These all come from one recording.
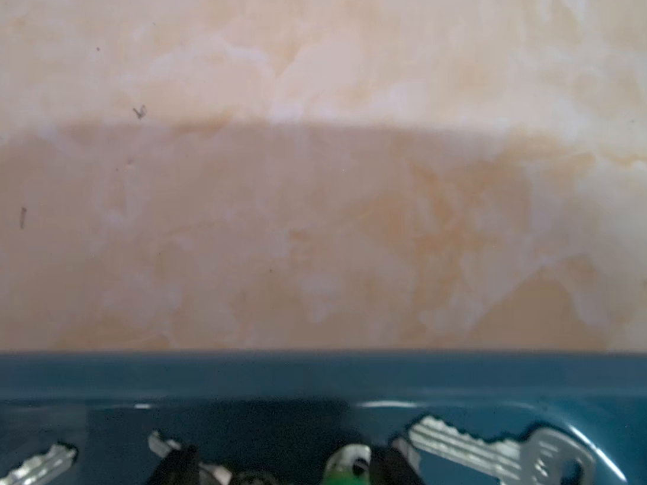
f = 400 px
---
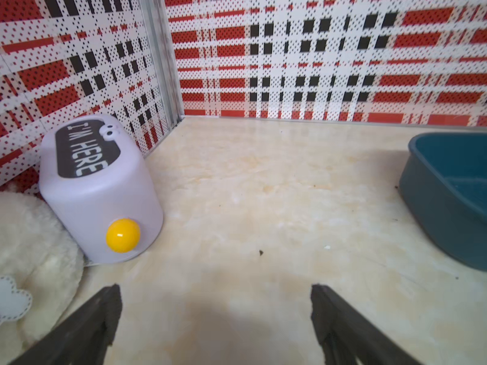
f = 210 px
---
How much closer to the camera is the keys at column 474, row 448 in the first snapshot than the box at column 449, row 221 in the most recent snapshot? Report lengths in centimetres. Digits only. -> 8.7
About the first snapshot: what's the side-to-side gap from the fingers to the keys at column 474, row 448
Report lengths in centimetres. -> 5.6 to the right
